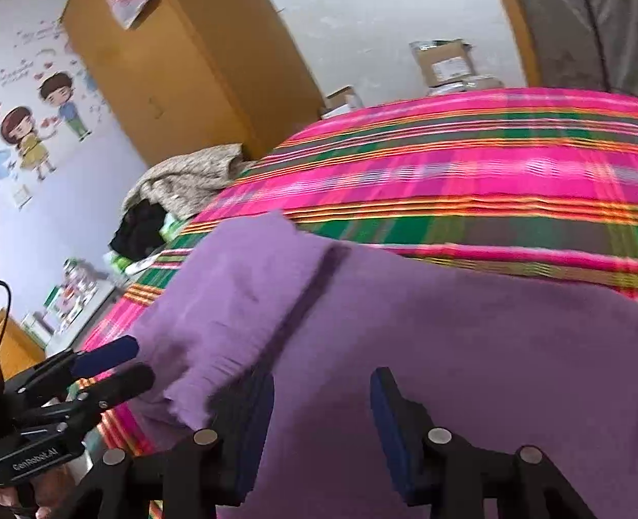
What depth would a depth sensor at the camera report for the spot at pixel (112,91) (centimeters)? The spot at pixel (112,91) appears at a camera distance of 118.7 cm.
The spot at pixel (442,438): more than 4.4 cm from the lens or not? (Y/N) Y
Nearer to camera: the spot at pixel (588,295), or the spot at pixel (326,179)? Of the spot at pixel (588,295) and the spot at pixel (326,179), the lower depth value goes to the spot at pixel (588,295).
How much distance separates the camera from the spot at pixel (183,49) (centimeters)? The spot at pixel (183,49) is at a depth of 88.9 cm.
